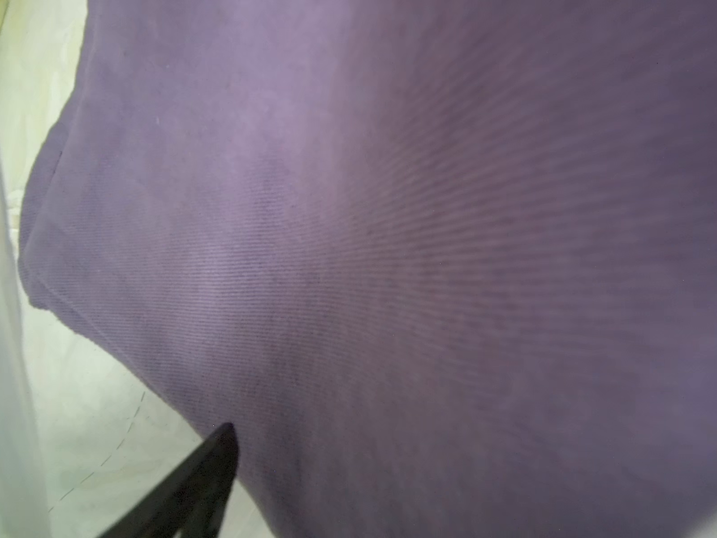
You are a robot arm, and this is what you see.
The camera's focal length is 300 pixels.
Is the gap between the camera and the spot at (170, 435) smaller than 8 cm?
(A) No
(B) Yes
A
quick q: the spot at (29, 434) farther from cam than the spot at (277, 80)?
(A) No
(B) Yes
B
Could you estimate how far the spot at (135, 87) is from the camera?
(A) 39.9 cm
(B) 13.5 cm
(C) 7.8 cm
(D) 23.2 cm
B
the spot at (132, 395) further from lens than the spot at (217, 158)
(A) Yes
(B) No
A
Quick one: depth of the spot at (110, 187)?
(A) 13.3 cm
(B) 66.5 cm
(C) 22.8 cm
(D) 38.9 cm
A
